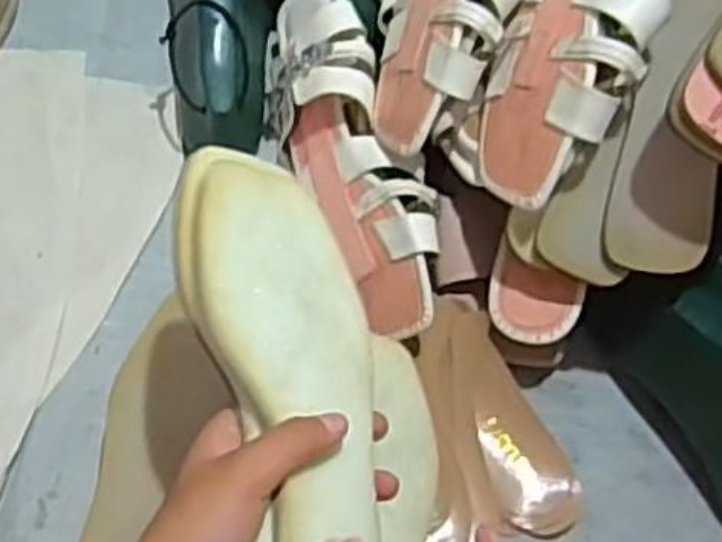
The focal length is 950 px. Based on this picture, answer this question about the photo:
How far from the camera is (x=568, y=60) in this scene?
0.551 metres

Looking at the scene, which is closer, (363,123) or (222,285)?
(222,285)

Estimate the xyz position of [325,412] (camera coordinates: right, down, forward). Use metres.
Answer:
(-0.017, 0.060, 0.409)

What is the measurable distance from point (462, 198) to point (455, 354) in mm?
103

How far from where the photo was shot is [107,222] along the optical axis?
25.78 inches

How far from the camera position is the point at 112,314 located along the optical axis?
2.064 ft

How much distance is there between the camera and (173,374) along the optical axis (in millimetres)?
578

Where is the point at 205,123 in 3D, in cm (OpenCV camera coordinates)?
(-10.7, -10.1, 64.3)

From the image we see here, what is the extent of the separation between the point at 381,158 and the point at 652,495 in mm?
275

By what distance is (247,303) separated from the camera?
418 millimetres

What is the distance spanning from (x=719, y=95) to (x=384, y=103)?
0.207 metres

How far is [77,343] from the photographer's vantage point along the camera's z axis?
24.25 inches

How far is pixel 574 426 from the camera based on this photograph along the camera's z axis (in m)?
0.648

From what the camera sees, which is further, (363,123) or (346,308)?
(363,123)

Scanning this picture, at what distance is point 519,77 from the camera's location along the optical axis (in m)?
0.585

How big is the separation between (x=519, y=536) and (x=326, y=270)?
0.248m

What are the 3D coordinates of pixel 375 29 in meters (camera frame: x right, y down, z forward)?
(0.008, -0.165, 0.662)

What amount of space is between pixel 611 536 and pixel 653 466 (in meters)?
0.058

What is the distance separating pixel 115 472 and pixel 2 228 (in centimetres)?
20.5

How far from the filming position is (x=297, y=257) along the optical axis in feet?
1.473
